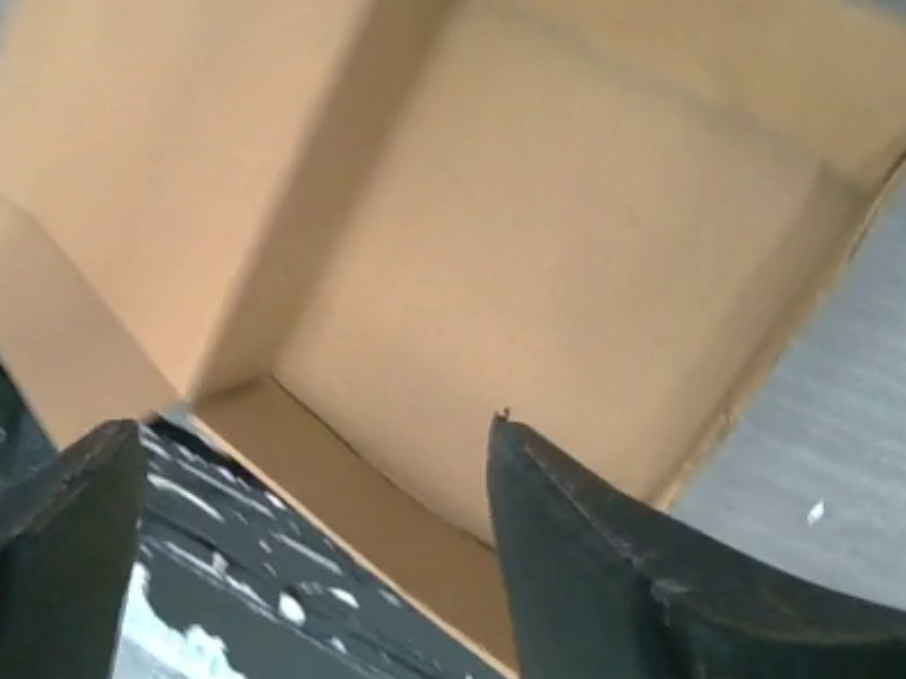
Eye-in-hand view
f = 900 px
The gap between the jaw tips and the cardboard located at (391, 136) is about 26.9 cm.
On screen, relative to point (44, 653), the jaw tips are higher.
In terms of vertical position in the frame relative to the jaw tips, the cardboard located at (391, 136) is further up.
